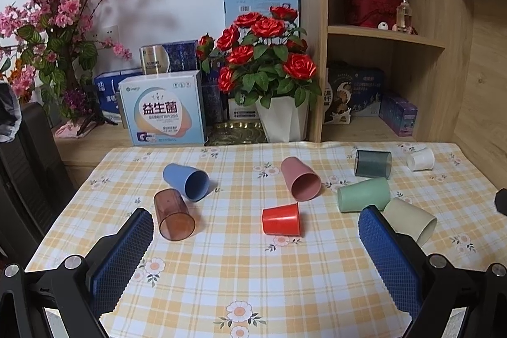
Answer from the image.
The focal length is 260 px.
> Of the two, the small white cup located at <422, 160> and the red cup located at <282, 219>, which is closest to the camera?
red cup
> Length of the straight line joining the red cup located at <282, 219> and the blue cup located at <192, 182> in centimeters? Digits only.
24.0
> the red cup located at <282, 219> how wide
Answer in centimeters. Digits only.
6.9
> Please report the distance between the lens and the blue cup located at <192, 182>. Answer in centimeters. Digits only.
57.5
